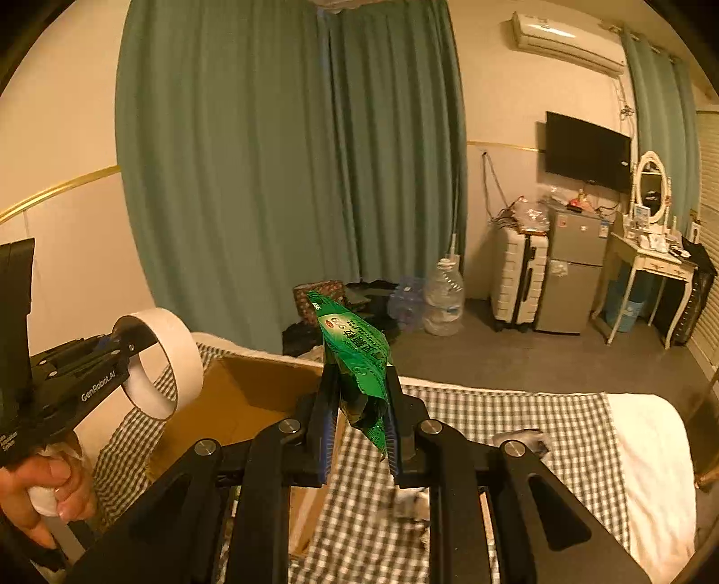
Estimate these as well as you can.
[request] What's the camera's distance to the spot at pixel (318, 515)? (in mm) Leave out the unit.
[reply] 289
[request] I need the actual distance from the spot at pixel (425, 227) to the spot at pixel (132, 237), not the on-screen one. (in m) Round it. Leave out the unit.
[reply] 1.80
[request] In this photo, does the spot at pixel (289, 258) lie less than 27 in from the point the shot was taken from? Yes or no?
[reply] no
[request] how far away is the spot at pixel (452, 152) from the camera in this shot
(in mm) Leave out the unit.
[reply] 1622
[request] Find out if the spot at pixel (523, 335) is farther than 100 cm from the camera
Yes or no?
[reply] yes
